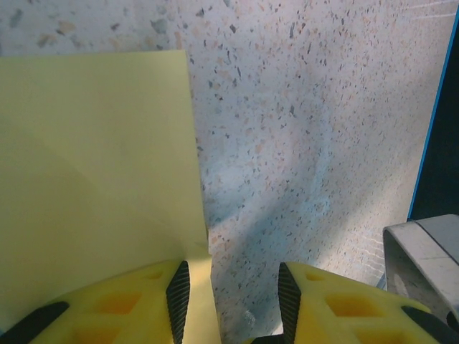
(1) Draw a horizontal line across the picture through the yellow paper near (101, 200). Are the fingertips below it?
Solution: Yes.
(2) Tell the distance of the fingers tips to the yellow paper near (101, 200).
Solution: About 4.9 centimeters.
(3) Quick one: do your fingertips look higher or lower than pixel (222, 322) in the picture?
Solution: Higher.
